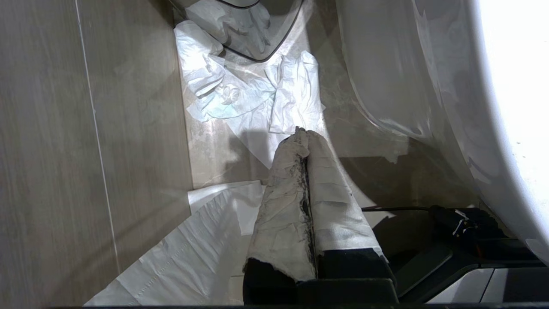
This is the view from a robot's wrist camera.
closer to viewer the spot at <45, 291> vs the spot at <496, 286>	the spot at <45, 291>
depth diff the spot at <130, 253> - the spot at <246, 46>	-18.2 cm
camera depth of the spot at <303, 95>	55.9 cm
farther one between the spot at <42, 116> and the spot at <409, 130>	the spot at <409, 130>
